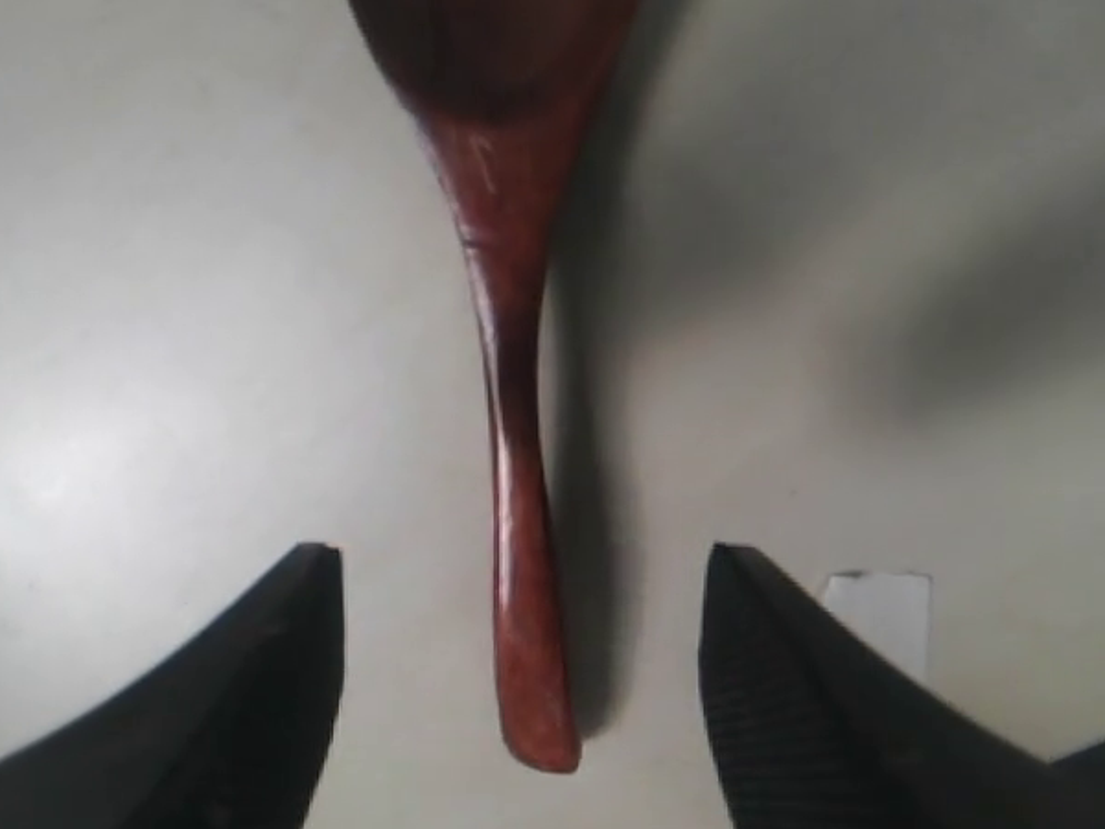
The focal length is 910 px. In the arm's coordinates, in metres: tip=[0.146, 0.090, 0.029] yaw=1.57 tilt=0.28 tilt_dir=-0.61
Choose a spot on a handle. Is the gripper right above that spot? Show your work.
Handle: at (540, 732)
Where the gripper would land: (555, 476)
Offset right in the image: about 0.000 m
Offset up in the image: about -0.055 m
Image right, in the arm's axes = (cos(yaw), sin(yaw)) = (cos(1.57), sin(1.57)) = (0.001, 1.000)
Image up, in the arm's axes = (-sin(yaw), cos(yaw)) = (-1.000, 0.001)
Move = offset right * image right + offset up * image up = 0.000 * (0.001, 1.000) + (-0.055) * (-1.000, 0.001) = (0.055, 0.000) m
Target = tip + move = (0.146, 0.090) + (0.055, 0.000) = (0.201, 0.090) m
Distance to move = sqrt(0.055^2 + 0.000^2) = 0.055 m
Lined up (within 0.02 m)? 0.055 >= 0.02, so no
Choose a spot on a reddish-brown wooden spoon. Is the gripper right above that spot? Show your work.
Reddish-brown wooden spoon: at (494, 50)
Where the gripper would land: (555, 476)
Offset right in the image: about -0.011 m
Offset up in the image: about 0.064 m
Image right, in the arm's axes = (cos(yaw), sin(yaw)) = (cos(1.57), sin(1.57)) = (0.001, 1.000)
Image up, in the arm's axes = (-sin(yaw), cos(yaw)) = (-1.000, 0.001)
Move = offset right * image right + offset up * image up = -0.011 * (0.001, 1.000) + 0.064 * (-1.000, 0.001) = (-0.064, -0.011) m
Target = tip + move = (0.146, 0.090) + (-0.064, -0.011) = (0.082, 0.079) m
Distance to move = sqrt((-0.064)^2 + (-0.011)^2) = 0.065 m
Lined up (within 0.02 m)? 0.065 >= 0.02, so no
